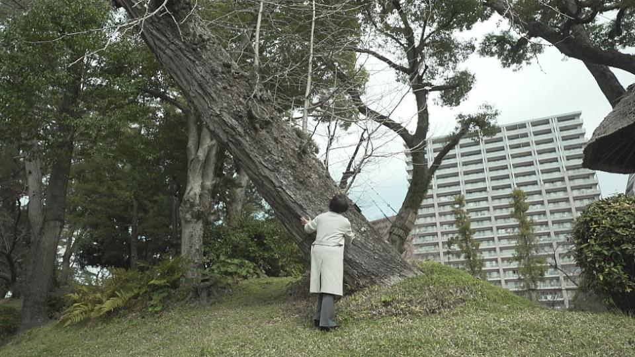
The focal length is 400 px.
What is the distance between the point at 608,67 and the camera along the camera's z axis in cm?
1091

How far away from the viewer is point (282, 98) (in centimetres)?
858

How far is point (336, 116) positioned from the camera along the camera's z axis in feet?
18.5

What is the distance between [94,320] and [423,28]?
389 inches

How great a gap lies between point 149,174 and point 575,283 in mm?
10820

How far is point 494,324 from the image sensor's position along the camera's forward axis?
3.87 meters

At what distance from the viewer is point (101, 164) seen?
13.2 meters

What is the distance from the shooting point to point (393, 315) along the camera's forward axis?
14.9 ft

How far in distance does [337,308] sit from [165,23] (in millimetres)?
4319

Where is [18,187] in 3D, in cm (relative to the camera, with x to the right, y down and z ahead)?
(-1096, 33, 1447)

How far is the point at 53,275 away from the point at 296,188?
442 inches

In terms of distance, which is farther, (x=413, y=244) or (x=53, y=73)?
(x=413, y=244)

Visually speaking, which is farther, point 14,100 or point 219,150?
point 219,150

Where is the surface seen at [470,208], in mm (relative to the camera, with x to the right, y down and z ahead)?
(15831, 3111, 40844)

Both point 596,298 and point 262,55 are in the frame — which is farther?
point 262,55

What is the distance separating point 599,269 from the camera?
441 cm

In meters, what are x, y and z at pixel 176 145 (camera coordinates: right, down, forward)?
(-4.17, -0.99, 11.67)

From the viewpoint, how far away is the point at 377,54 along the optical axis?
993cm

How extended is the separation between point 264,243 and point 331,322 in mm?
7099

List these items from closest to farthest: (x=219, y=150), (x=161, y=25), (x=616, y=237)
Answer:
(x=616, y=237)
(x=161, y=25)
(x=219, y=150)

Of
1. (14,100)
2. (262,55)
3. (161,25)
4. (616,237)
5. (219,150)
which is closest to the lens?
(616,237)

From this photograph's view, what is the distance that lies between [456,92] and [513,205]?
16732mm

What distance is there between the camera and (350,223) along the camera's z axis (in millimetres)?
5285
